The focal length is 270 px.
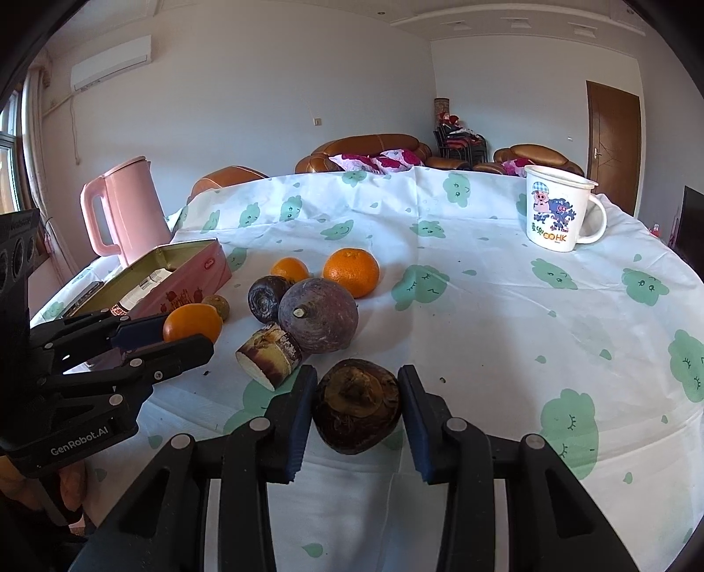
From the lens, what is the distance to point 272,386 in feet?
0.48

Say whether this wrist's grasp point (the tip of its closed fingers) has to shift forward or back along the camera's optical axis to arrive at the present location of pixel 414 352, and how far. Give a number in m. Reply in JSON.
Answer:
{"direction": "forward", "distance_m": 0.038}

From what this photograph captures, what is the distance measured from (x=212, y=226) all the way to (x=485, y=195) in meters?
0.51

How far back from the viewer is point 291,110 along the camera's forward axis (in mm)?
2281

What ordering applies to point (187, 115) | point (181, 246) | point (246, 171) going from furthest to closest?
point (187, 115), point (246, 171), point (181, 246)

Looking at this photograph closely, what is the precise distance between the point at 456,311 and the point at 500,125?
4494 millimetres

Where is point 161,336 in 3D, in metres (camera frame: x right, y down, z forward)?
(-0.128, 0.022, 0.143)

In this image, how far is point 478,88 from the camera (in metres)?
2.92

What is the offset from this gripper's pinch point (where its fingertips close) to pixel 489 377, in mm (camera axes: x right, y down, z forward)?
(79, 8, 15)

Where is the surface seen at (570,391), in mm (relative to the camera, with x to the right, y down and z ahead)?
(133, 55, 121)

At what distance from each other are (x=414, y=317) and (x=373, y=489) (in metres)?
0.12

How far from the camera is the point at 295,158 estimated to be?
2.57 metres

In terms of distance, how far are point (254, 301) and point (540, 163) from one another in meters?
3.93

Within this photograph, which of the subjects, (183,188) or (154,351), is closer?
(154,351)

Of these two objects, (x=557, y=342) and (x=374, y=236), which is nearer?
(x=557, y=342)

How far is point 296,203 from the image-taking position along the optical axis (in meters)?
0.45

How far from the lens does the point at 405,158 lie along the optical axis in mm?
2790

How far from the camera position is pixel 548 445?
60 millimetres

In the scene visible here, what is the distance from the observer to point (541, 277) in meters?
0.23

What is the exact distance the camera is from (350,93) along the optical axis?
2.60 metres

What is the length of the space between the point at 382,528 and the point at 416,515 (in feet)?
0.05

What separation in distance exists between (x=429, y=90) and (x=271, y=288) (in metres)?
4.93

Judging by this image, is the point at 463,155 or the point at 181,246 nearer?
the point at 181,246

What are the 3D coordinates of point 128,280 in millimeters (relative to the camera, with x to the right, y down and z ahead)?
(-309, -32, 269)

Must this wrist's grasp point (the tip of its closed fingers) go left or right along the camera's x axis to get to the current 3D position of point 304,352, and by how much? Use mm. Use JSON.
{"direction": "left", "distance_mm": 33}

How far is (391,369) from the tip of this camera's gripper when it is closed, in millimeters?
37

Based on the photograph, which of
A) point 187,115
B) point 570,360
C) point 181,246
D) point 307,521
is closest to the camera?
point 307,521
